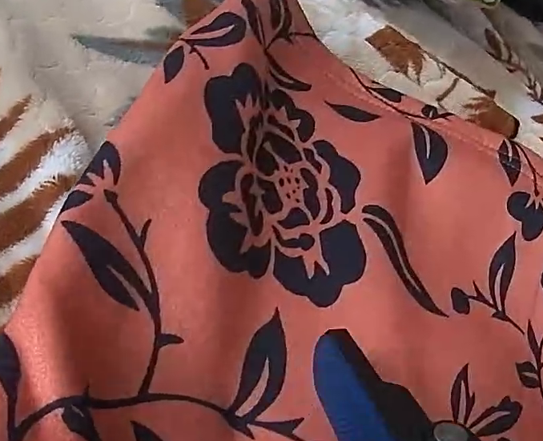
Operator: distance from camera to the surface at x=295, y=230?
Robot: I'd say 161 mm.
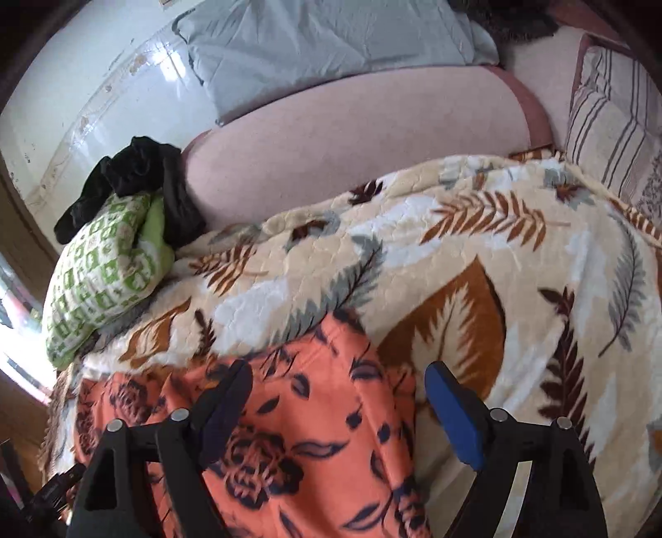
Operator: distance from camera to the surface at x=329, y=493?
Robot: I'd say 125 mm.
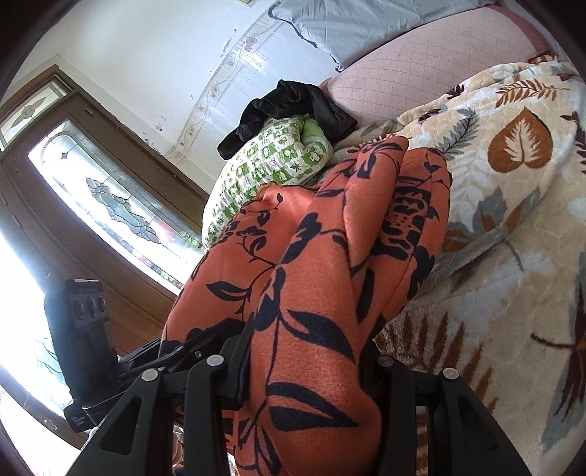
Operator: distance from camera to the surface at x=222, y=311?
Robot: I'd say 161 mm.
